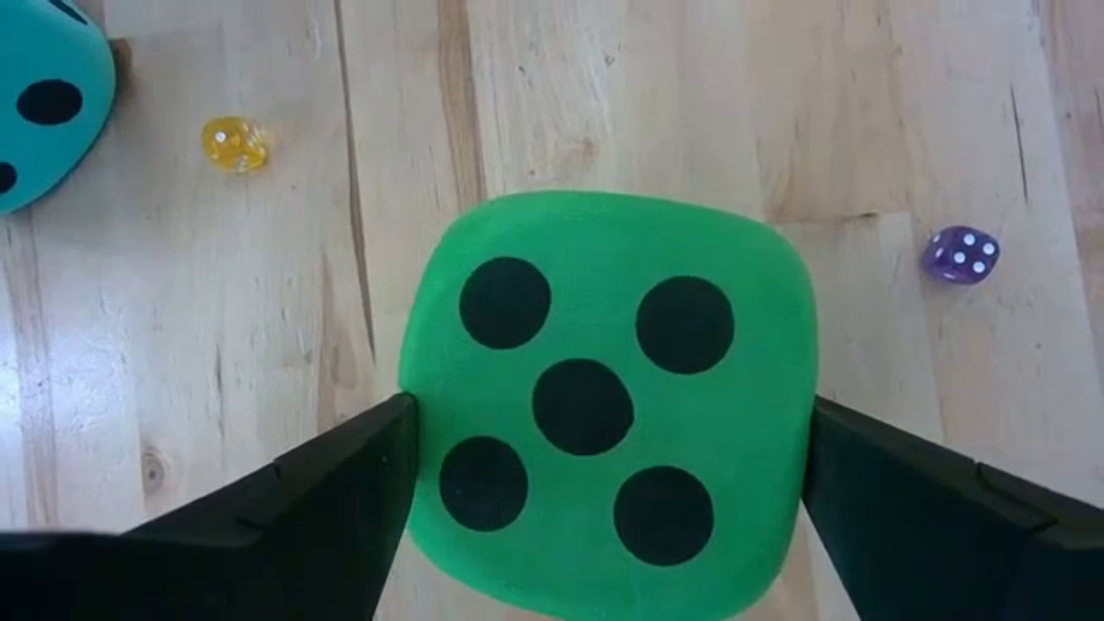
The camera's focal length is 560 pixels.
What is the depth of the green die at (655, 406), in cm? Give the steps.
Real size ≈ 6.9 cm
Edges: (421, 406), (811, 406)
Size in the image = 811 − 421 = 390 px
Distance = focal length × real size ÷ size in the image = 560 × 6.9 ÷ 390 = 9.9 cm
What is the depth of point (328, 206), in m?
0.189
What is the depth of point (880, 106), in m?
0.173
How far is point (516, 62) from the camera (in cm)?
18.5
